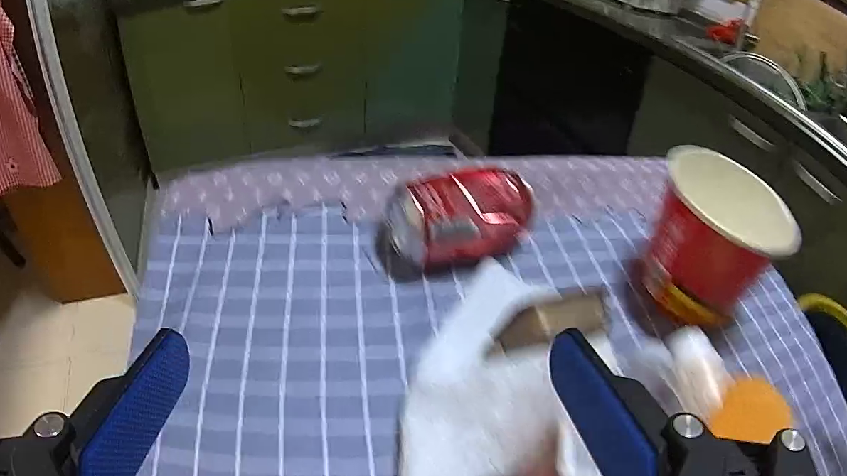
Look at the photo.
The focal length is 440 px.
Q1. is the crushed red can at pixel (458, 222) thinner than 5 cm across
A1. no

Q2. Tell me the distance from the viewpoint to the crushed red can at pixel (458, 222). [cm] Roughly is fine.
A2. 32 cm

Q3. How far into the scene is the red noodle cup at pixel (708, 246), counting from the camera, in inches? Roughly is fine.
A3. 10 in

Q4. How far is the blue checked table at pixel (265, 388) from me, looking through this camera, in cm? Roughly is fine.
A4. 26 cm

